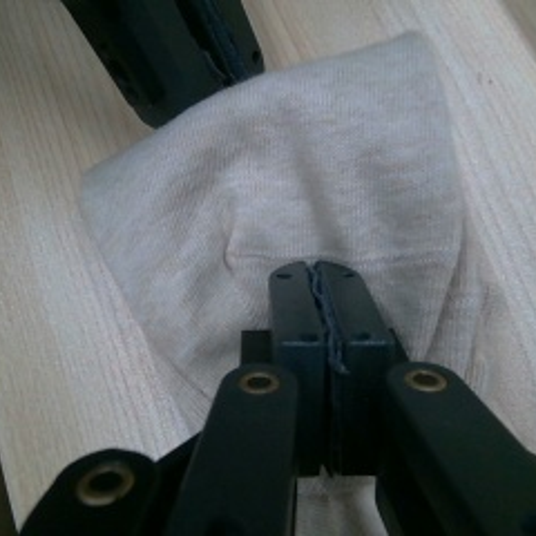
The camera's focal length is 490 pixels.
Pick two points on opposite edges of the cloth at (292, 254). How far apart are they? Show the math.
Actual size ≈ 8.4 cm
Edges: (127, 301), (463, 207)
Size in the image = sqrt((463 - 127)^2 + (301 - 207)^2) = 349 px
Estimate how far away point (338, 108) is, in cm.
10.7
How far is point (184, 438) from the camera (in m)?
0.116
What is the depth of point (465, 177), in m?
0.125
